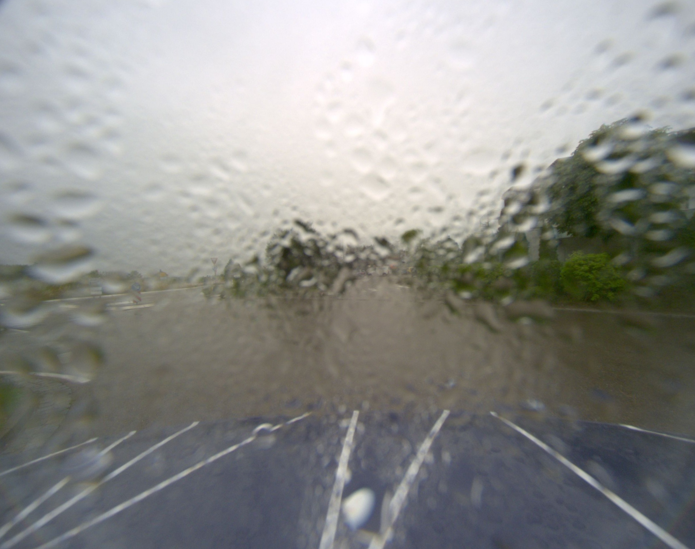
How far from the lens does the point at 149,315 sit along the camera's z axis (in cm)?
1542

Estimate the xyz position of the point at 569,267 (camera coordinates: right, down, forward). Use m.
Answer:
(8.04, -0.26, 9.35)

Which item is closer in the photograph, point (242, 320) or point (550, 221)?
point (242, 320)

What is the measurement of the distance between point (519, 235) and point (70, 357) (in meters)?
24.9

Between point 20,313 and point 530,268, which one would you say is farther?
point 20,313

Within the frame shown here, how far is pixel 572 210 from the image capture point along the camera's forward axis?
1253 cm

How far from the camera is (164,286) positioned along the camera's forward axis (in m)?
39.9

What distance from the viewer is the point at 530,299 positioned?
32.8 feet

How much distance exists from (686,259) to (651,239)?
916mm

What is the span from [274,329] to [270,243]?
75.0ft

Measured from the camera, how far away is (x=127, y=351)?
24.2 feet

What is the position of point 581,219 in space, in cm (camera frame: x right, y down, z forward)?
(1040, -245, 1149)

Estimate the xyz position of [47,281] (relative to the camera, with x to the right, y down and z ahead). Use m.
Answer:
(-37.81, 0.95, 35.26)

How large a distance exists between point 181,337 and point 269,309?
204 inches

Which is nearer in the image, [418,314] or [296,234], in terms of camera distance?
[418,314]

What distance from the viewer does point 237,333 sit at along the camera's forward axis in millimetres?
8532

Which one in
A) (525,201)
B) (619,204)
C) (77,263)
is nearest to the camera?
(619,204)

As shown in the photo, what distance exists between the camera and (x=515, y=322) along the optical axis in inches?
410

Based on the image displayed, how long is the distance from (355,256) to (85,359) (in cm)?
4465

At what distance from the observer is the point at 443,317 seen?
8.97 m

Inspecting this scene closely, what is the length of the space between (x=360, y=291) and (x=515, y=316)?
39.6ft

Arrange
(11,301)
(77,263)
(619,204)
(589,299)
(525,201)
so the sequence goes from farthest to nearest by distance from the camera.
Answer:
1. (77,263)
2. (525,201)
3. (11,301)
4. (619,204)
5. (589,299)

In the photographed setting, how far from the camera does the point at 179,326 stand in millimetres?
10848
